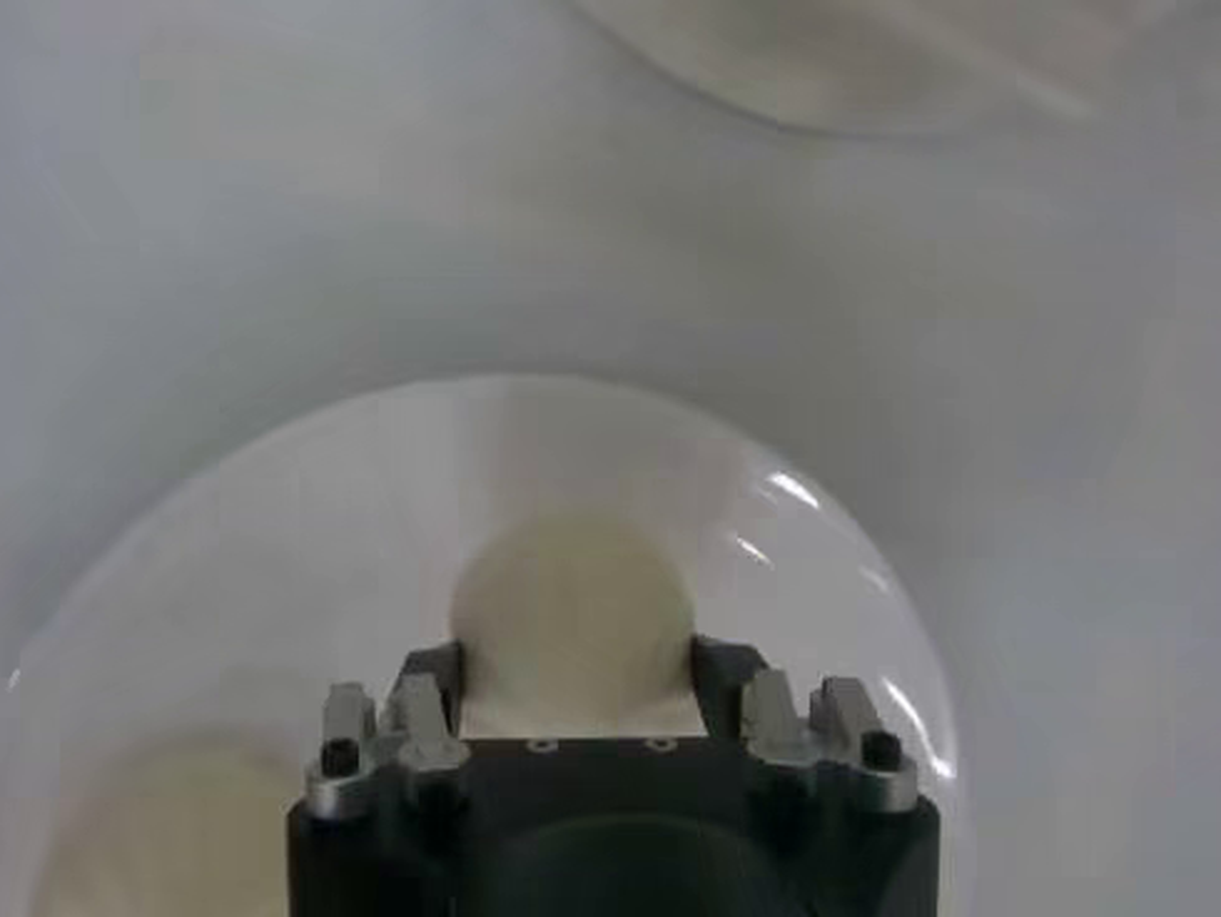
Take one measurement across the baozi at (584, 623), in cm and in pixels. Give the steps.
Actual size ~ 6.7 cm
Edge pixels: (452, 631), (693, 617)
Size in the image = sqrt((693 - 452)**2 + (631 - 617)**2) = 241 px
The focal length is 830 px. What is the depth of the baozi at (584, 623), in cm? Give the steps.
Depth = focal length * actual size / size in the image = 830 * 6.7 / 241 = 23.1 cm
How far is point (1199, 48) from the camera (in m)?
0.302
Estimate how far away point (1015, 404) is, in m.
0.294
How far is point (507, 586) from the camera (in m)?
0.230
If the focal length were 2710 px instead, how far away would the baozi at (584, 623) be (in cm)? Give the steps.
Depth = focal length * actual size / size in the image = 2710 * 6.7 / 241 = 75.3 cm
